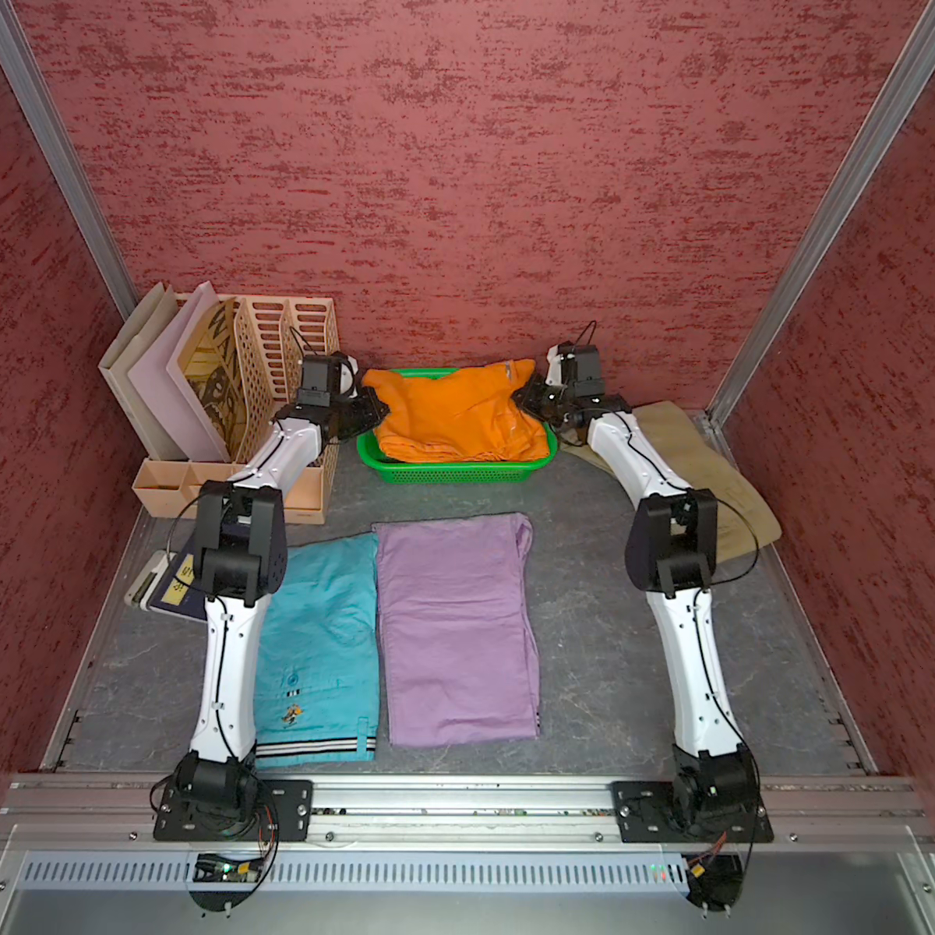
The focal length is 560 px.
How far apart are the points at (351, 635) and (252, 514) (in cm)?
34.1
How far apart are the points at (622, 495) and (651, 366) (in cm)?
29.6
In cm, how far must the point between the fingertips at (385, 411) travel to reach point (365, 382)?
8.4
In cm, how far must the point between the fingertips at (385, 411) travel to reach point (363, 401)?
10.6
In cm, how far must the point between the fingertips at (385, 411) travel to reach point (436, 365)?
18.2
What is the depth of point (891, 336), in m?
0.816
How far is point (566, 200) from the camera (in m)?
0.904
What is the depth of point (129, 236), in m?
0.956
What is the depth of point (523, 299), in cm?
105.0
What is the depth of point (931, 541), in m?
0.749
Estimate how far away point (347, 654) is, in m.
0.865
